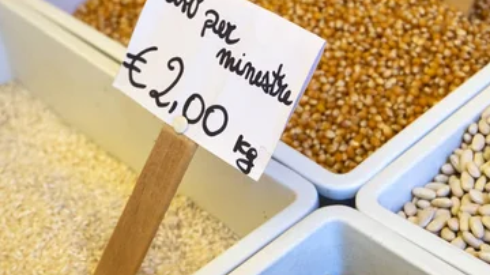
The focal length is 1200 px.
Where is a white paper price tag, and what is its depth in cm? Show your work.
Location: (218, 66)
Opposite edges: (147, 0), (283, 128)
Apparent size = √((283 − 147)² + (128 − 0)²) = 187 px
Real size ≈ 8.9 cm
Depth = focal length × real size / apparent size = 1200 × 8.9 / 187 = 57.1 cm
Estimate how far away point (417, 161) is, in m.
0.633
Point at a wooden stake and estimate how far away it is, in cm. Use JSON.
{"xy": [143, 214], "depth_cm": 60.7}
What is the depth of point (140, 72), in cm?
59.7
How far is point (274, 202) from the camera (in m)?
0.633
